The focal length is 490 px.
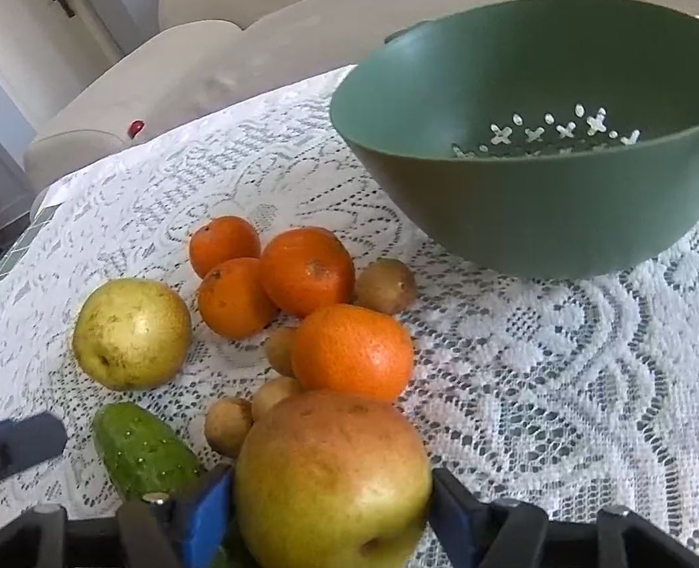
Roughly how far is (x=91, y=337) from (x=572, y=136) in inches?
11.60

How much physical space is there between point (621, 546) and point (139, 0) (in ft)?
6.065

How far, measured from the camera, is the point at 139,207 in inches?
18.64

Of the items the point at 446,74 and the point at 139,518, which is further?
the point at 446,74

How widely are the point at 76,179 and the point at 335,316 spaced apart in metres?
0.713

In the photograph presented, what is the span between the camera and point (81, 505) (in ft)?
0.732

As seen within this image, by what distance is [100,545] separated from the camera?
0.254ft

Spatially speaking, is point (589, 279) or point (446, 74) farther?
point (446, 74)

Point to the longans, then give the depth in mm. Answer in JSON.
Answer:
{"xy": [228, 425], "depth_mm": 195}

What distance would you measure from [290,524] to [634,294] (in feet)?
0.543

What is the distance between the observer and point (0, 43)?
1899 mm

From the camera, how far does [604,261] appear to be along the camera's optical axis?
174mm

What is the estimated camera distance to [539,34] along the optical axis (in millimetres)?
261

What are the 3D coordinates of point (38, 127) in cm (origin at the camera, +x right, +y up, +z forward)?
(-156.9, 86.9, 214.5)

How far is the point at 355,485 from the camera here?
0.356ft

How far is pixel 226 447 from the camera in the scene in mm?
194

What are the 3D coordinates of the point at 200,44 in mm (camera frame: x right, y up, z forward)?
(-343, 583, 1069)

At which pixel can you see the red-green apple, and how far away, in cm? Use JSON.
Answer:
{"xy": [334, 497], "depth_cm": 10.7}

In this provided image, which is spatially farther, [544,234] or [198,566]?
[544,234]
